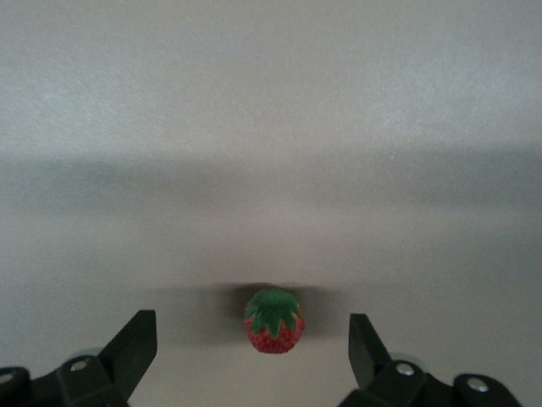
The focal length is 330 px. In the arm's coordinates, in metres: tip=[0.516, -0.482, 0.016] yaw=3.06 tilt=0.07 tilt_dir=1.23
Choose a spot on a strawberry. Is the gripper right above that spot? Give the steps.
Strawberry: at (273, 313)
Spot straight below the gripper: (253, 331)
Error right in the image ≈ 0.010 m
Error up in the image ≈ 0.011 m
Image right, in the arm's axes = (cos(yaw), sin(yaw)) = (cos(3.06), sin(3.06)) = (-0.997, 0.082)
Image up, in the arm's axes = (-sin(yaw), cos(yaw)) = (-0.082, -0.997)
Move = error right × image right + error up × image up = 0.010 × (-0.997, 0.082) + 0.011 × (-0.082, -0.997) = (-0.011, -0.010) m
Goal = tip + move = (0.516, -0.482) + (-0.011, -0.010) = (0.505, -0.492) m
Length of the move = √((-0.011)² + (-0.010)²) = 0.015 m
Lined up (within 0.02 m)? 0.015 < 0.02, so yes
